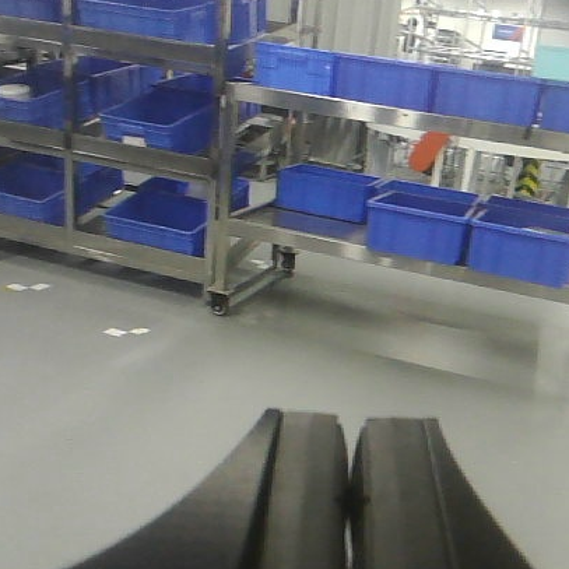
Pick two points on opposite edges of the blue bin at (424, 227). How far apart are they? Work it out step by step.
Physical size ≈ 32.9 cm
Edge pixels: (368, 218), (466, 235)
Size in the image = √((466 − 368)² + (235 − 218)²) = 99 px
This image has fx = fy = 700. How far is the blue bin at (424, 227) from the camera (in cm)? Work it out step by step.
Distance from the camera = focal length × physical size ÷ size in the image = 700 × 32.9 ÷ 99 = 232.6 cm
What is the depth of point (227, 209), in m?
2.480
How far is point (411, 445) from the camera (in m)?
0.100
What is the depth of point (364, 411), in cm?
208.5
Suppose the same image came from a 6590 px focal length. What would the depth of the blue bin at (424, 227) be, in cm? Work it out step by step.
Distance from the camera = focal length × physical size ÷ size in the image = 6590 × 32.9 ÷ 99 = 2190.0 cm
